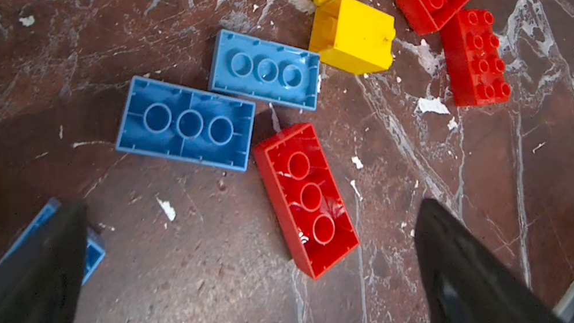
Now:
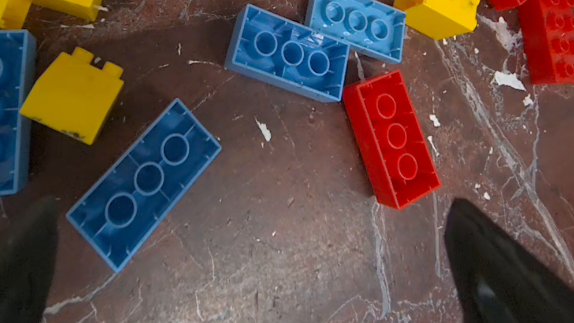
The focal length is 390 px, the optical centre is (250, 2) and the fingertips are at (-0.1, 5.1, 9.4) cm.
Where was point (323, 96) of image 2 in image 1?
[226, 167]
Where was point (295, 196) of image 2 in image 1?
[206, 276]
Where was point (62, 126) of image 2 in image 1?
out of view
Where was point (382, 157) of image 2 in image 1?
[295, 224]
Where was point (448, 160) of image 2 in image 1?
[373, 203]
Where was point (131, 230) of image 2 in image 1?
out of view
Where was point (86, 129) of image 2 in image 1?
out of view
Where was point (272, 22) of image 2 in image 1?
[166, 90]
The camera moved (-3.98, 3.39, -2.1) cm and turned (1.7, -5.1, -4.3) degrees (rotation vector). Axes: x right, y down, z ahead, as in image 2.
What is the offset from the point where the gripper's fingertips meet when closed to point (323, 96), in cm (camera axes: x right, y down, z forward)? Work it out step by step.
In image 1: (226, 167)
Lens distortion: small
Corrected for the turn = (226, 167) rotated by (-1.7, 5.1, 4.3) degrees = (248, 179)
Shift in y = 179 - 96 = 83 px
Pixels from centre = 179 - 2 = 177 px
Depth = (focal length * move down - pixels from centre * move ahead) / shift = (390 * 3.39 - 177 * (-2.1)) / 83 = (1322.1 - (-371.7)) / 83 = 1693.8 / 83 = 20.4 cm
Right of the camera ~ 3.8 cm
Down from the camera ~ 4.6 cm
Offset = (right, down, depth) - fingertips = (3.8, 4.6, 20.4) - (-0.1, 5.1, 9.4) = (3.9, -0.5, 11.0) cm
If I closed now, would that point be between the fingertips? no
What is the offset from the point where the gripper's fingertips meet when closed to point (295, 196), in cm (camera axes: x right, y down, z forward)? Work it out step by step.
In image 1: (206, 276)
Lens distortion: small
Corrected for the turn = (206, 276) rotated by (-1.7, 5.1, 4.3) degrees = (219, 288)
Shift in y = 288 - 196 = 92 px
Pixels from centre = 288 - 2 = 286 px
Depth = (focal length * move down - pixels from centre * move ahead) / shift = (390 * 3.39 - 286 * (-2.1)) / 92 = (1322.1 - (-600.6)) / 92 = 1922.7 / 92 = 20.9 cm
Right of the camera ~ 2.5 cm
Down from the camera ~ 9.7 cm
Offset = (right, down, depth) - fingertips = (2.5, 9.7, 20.9) - (-0.1, 5.1, 9.4) = (2.6, 4.6, 11.5) cm
If I closed now, would that point be between the fingertips? no
